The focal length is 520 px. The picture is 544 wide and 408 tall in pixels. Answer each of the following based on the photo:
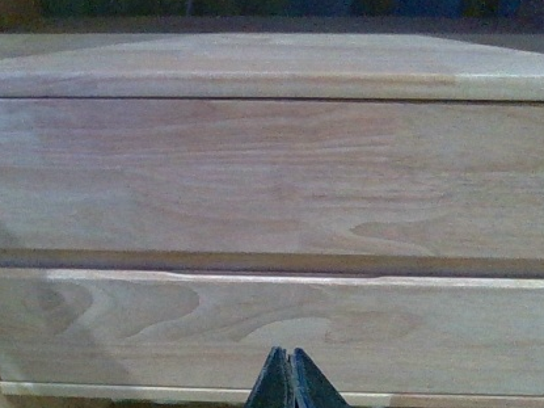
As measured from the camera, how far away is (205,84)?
379 mm

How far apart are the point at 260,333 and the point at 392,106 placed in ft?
0.79

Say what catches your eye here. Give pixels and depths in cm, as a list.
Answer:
- drawer fronts (281, 179): 41.4 cm

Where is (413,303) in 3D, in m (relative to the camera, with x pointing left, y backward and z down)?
(-0.127, -0.472, 0.090)

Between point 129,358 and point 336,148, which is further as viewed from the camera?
point 129,358

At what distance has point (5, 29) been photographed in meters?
0.57

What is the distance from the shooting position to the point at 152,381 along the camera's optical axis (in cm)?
52.3

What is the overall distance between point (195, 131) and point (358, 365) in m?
0.28

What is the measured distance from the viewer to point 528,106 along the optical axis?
39.0 cm

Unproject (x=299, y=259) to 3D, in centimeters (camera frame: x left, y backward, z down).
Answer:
(-2.4, -45.6, 4.8)

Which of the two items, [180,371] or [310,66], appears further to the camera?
[180,371]

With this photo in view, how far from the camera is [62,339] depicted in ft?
1.63

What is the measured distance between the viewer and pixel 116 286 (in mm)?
465

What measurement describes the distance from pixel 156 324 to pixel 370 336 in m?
0.20

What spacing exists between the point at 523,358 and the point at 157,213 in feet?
1.23

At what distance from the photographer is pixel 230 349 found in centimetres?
50.0

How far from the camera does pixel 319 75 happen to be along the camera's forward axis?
0.38 m
